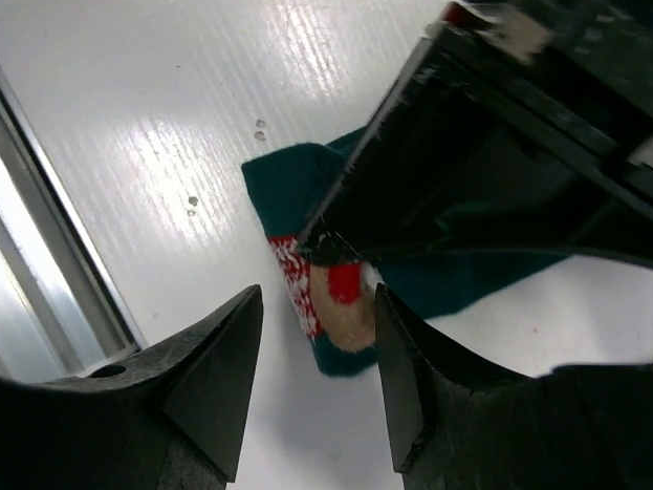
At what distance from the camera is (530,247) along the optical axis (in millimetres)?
117

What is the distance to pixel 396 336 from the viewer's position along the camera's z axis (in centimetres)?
9.9

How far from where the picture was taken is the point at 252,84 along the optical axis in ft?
0.560

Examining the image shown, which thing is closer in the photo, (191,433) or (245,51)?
(191,433)

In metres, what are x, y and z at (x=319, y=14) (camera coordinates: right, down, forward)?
(-0.003, -0.096, 0.170)

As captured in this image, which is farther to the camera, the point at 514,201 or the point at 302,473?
the point at 302,473

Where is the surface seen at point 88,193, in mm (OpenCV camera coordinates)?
(-98, -21, 170)

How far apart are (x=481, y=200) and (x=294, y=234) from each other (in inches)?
2.96

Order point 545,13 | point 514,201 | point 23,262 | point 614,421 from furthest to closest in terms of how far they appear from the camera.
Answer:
point 23,262 → point 514,201 → point 545,13 → point 614,421

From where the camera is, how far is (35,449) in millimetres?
44

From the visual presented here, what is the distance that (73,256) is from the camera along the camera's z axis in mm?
171

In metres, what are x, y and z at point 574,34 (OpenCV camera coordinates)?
(0.048, -0.041, 0.078)

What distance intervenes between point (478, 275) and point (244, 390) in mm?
110

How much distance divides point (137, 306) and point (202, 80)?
0.098m

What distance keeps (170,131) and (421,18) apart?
0.380 ft

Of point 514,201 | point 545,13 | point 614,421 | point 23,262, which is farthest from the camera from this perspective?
point 23,262

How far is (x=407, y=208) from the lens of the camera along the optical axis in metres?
0.126

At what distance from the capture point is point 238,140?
172mm

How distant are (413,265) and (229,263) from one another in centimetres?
7.8

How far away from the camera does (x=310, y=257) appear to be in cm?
14.7

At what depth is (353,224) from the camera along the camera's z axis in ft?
0.440

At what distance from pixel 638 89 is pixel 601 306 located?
5.38 inches

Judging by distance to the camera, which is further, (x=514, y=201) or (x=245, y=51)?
(x=245, y=51)
